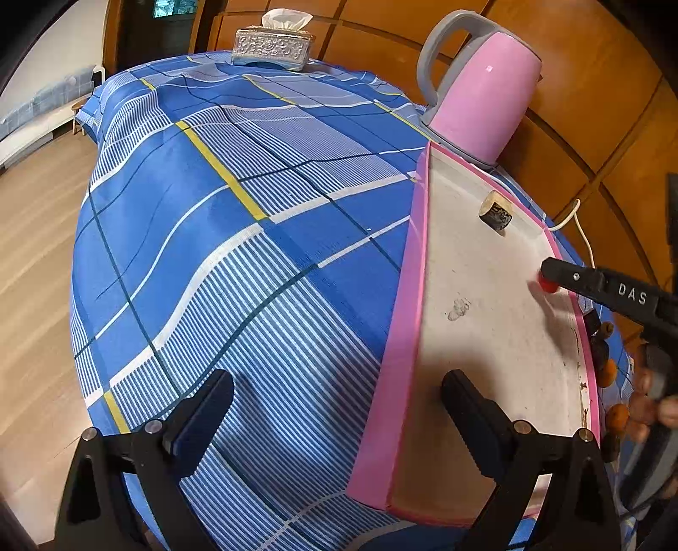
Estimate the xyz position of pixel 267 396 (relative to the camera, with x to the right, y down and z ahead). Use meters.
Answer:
(-0.033, 0.048, 0.114)

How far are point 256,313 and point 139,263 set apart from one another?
0.342 feet

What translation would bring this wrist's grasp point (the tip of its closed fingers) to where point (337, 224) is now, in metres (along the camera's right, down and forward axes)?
(0.001, -0.076, 0.018)

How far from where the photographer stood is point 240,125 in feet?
0.613

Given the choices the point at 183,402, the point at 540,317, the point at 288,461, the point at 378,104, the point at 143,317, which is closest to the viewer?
the point at 183,402

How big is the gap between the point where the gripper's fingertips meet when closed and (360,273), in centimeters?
4.8

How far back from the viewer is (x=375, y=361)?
114 mm

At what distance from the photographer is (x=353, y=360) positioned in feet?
0.369

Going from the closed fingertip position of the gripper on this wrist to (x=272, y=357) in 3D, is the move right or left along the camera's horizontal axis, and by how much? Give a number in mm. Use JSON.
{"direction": "left", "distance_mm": 29}

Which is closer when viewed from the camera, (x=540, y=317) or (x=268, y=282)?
(x=268, y=282)

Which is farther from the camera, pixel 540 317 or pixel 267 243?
pixel 540 317

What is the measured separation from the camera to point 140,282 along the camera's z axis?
0.137 m

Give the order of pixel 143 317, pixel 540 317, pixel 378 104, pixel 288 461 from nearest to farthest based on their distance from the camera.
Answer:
pixel 288 461 → pixel 143 317 → pixel 540 317 → pixel 378 104

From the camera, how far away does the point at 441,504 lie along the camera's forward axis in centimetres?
7.9

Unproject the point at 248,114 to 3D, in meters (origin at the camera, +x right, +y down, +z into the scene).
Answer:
(-0.090, -0.186, 0.208)

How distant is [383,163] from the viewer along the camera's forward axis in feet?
0.724

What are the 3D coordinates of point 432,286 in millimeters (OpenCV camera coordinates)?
(56, -5, 146)

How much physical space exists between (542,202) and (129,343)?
67.0 centimetres

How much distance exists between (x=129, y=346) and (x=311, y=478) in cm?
13.4

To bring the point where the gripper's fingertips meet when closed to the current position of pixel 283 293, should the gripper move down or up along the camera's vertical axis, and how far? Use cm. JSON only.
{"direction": "up", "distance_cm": 3.5}

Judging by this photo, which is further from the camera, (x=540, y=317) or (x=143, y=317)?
(x=540, y=317)

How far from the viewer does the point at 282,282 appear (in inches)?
4.70

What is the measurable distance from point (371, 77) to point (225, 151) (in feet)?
1.902

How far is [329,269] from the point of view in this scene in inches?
5.06

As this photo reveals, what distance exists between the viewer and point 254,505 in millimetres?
101

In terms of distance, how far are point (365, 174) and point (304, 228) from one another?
0.094 m

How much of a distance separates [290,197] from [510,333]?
0.565ft
